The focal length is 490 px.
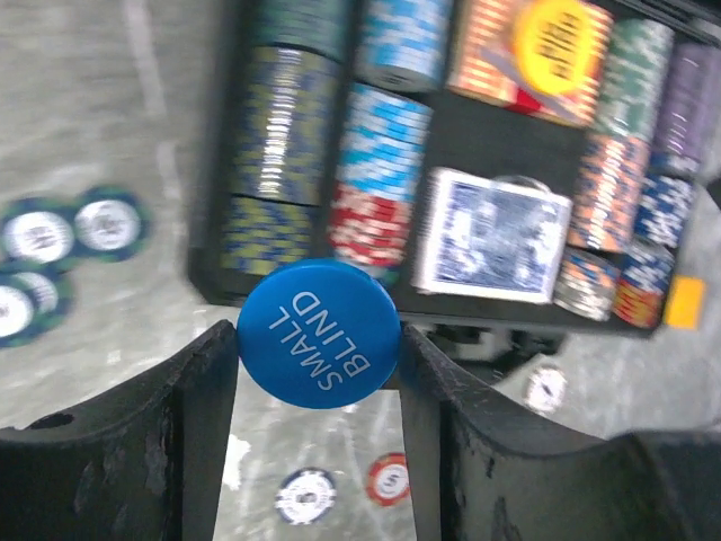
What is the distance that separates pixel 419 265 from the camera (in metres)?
0.268

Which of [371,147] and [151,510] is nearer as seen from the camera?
[151,510]

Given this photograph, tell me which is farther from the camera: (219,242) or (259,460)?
(259,460)

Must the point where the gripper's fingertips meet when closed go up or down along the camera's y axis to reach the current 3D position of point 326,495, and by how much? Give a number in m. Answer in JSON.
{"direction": "down", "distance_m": 0.135}

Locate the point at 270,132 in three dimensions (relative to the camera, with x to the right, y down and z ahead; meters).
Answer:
(-0.040, -0.061, 0.215)

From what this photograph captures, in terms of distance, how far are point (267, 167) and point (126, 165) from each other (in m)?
0.089

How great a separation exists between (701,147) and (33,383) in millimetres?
422

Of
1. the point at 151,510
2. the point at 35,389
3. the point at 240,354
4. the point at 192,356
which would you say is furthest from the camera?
the point at 35,389

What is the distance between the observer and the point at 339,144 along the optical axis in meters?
0.243

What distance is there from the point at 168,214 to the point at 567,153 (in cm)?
23.5

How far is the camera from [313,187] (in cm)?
22.8

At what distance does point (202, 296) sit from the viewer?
0.229 metres

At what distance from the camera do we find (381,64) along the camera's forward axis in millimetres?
231

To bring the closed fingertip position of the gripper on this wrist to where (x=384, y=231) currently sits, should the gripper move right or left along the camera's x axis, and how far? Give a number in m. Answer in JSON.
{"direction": "right", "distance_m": 0.024}

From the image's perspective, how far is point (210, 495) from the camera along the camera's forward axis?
0.110 m

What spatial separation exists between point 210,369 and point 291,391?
0.147 ft

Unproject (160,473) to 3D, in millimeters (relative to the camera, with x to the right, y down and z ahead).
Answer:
(-33, 34, 79)

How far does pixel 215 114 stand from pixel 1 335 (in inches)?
6.20

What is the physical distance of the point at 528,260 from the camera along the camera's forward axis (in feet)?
0.945

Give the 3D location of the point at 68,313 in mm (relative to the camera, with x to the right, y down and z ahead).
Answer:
(-156, 23, 251)

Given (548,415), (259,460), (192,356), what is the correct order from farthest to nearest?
(548,415) → (259,460) → (192,356)

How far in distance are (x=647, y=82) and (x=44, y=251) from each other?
13.67 inches

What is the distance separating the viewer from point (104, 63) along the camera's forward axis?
0.787 ft

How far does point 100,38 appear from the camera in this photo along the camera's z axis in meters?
0.238

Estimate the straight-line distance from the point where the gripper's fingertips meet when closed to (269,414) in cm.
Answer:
17.9

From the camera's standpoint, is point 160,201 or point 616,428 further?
point 616,428

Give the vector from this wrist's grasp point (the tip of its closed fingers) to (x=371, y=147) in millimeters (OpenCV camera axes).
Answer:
(17, -78, 87)
